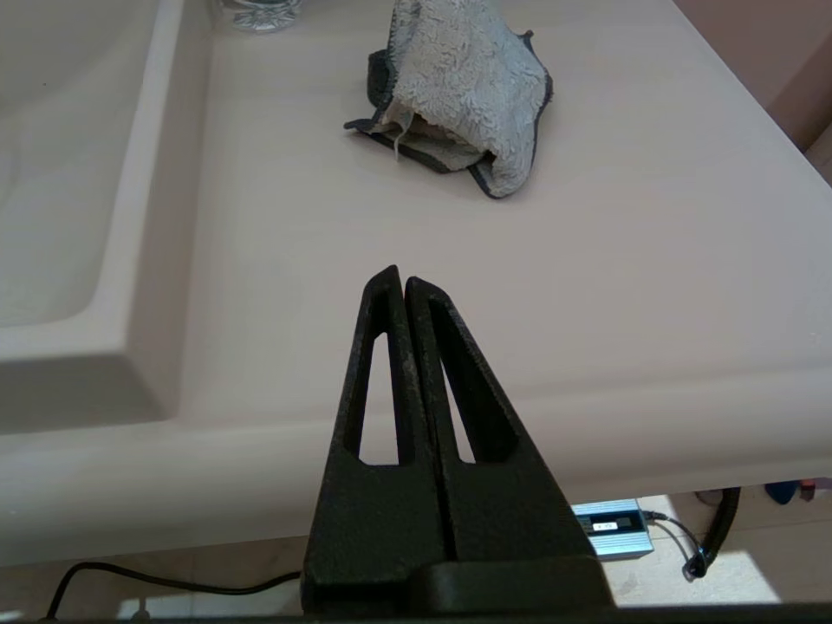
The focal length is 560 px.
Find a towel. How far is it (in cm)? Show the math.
Pixel: (460, 87)
Edge pixels: (383, 49), (538, 121)
Size in the image = √((538 − 383)² + (121 − 49)²) = 171 px
Real size ≈ 9.5 cm
Depth = focal length × real size / size in the image = 560 × 9.5 / 171 = 31.1 cm
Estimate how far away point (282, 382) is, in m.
0.25
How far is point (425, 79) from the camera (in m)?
0.29
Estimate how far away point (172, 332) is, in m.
0.24
